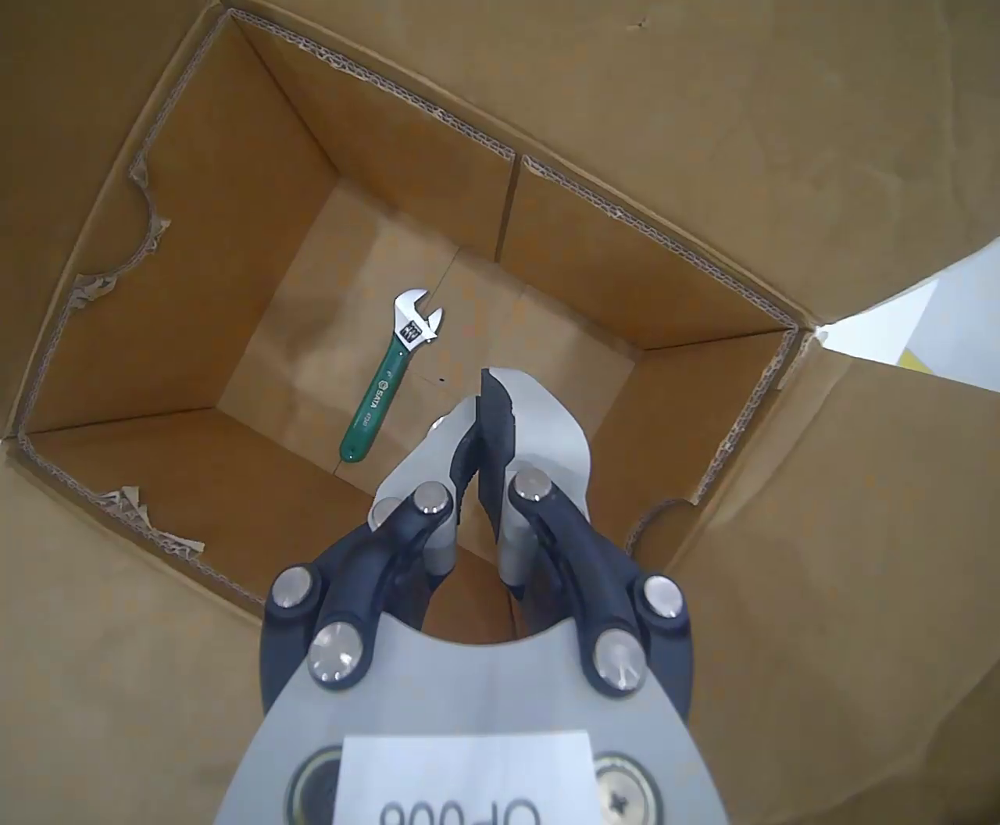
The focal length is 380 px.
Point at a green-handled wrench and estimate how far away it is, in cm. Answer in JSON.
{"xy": [411, 330], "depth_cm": 30.6}
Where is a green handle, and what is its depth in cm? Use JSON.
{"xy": [362, 430], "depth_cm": 31.1}
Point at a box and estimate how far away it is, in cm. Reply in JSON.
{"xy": [522, 162], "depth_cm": 15.9}
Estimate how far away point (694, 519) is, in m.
0.165
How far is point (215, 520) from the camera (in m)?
0.194
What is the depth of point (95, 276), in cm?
16.7
